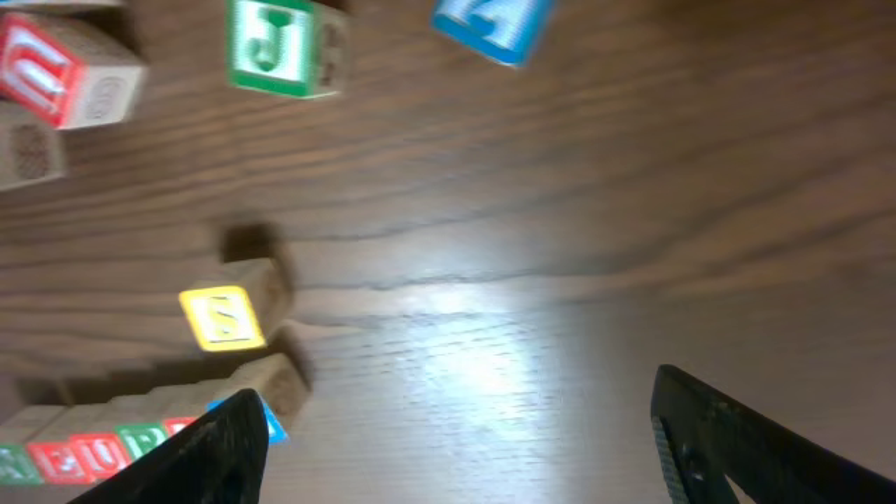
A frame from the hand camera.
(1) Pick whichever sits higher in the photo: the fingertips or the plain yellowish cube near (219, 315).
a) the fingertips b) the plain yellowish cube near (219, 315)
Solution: b
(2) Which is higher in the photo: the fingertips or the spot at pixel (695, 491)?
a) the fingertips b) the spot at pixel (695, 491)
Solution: a
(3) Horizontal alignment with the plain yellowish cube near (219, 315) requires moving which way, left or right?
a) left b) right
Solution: a
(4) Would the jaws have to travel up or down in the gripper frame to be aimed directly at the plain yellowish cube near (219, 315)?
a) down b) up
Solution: a
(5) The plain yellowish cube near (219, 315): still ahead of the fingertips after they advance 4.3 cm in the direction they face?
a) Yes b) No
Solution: a
